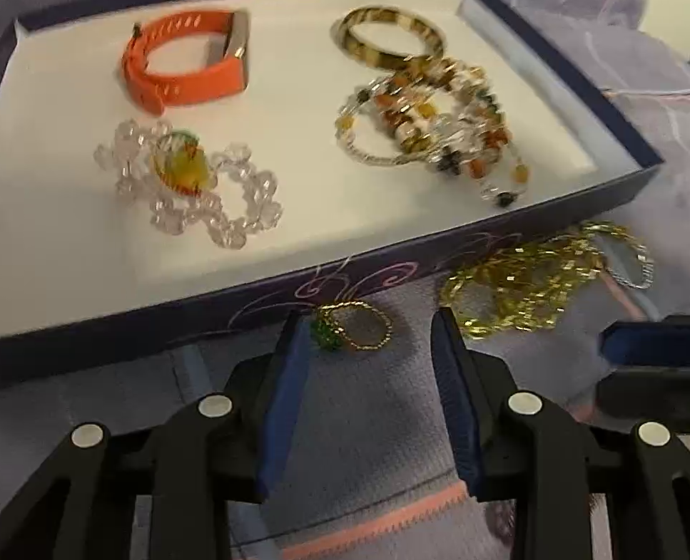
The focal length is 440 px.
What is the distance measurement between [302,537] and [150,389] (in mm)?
60

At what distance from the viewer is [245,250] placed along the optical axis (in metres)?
0.14

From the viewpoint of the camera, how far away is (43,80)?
0.17 m

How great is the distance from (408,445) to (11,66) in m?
0.24

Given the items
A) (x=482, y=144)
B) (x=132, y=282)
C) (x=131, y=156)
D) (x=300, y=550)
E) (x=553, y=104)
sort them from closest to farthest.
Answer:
(x=300, y=550)
(x=132, y=282)
(x=131, y=156)
(x=482, y=144)
(x=553, y=104)

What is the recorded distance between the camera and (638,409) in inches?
4.14

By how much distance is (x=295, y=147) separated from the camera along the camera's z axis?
0.563ft

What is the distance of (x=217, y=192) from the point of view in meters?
0.15

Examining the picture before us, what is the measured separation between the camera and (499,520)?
113mm

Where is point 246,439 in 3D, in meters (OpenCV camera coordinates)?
(-0.019, 0.031, 0.078)

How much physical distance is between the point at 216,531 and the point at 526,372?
116 mm

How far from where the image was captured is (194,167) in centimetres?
13.7

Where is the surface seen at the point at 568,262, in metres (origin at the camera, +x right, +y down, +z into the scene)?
(0.091, -0.005, 0.164)

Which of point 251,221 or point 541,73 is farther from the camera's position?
point 541,73

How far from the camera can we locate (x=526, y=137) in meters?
0.20

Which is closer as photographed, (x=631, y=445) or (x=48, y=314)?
(x=631, y=445)

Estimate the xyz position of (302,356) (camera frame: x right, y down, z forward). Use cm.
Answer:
(-1.1, 2.0, 11.2)

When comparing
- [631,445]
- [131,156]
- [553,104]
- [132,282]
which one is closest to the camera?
[631,445]

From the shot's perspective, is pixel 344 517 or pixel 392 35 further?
pixel 392 35

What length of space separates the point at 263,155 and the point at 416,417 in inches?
4.43

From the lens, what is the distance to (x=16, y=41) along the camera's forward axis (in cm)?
15.7

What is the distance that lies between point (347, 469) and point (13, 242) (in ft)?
0.45

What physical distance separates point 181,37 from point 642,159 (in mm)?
250
